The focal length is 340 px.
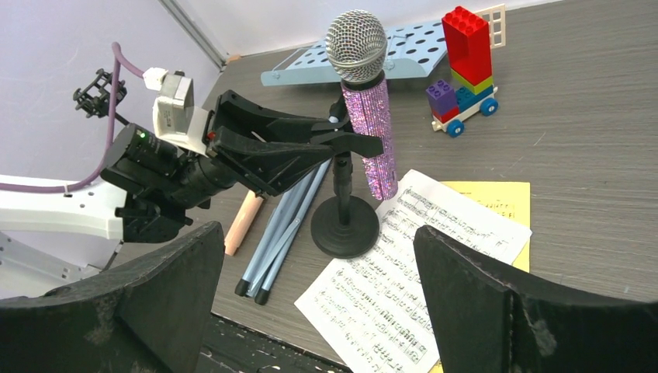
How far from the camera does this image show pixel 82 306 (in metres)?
0.062

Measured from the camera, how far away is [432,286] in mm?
125

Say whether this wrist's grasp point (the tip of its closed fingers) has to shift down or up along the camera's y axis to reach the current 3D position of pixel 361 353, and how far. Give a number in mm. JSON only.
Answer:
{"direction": "down", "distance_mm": 205}

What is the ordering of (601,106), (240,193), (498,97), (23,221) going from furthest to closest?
(240,193), (498,97), (601,106), (23,221)

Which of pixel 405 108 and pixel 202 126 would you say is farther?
pixel 405 108

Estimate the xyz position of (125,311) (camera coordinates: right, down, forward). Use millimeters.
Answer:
(-45, 27, 75)

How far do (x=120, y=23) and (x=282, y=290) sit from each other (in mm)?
811

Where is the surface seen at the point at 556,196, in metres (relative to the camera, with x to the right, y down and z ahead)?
(0.313, 0.008, 0.449)

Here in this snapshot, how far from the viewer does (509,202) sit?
0.473 meters

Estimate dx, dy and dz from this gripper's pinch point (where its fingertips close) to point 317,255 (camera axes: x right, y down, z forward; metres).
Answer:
(-0.009, 0.091, 0.420)

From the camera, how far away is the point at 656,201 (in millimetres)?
398

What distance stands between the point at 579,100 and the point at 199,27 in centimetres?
99.7

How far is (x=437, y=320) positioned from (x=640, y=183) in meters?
0.465

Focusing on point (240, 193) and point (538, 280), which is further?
point (240, 193)

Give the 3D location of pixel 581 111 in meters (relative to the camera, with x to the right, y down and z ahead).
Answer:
(0.380, -0.117, 0.491)

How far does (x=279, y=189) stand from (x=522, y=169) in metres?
0.359

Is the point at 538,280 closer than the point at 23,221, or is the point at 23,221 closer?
the point at 538,280

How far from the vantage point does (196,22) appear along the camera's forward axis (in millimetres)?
1010

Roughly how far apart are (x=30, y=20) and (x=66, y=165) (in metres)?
0.313

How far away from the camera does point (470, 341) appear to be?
93mm

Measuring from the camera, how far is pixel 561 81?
530 mm

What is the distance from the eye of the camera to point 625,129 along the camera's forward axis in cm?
45.3

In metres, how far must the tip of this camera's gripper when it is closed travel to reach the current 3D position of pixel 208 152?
0.220

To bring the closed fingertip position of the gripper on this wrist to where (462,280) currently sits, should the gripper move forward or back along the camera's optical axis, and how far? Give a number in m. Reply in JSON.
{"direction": "back", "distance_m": 0.052}

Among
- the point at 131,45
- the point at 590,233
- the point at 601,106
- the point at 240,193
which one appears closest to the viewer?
the point at 590,233

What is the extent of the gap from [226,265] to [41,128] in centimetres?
53.5

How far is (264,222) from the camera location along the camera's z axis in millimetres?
660
